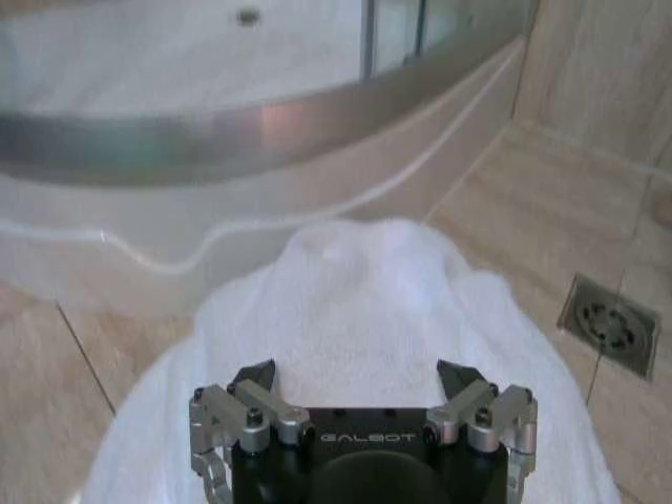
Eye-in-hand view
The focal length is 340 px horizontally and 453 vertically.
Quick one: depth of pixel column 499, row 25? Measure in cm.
63.7 centimeters
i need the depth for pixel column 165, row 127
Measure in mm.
353 millimeters
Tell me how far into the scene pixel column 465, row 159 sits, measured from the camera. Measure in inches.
26.9 inches
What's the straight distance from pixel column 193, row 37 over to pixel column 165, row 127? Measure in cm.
57.7 centimeters
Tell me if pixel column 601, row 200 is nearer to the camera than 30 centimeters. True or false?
false
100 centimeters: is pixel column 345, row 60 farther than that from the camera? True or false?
false
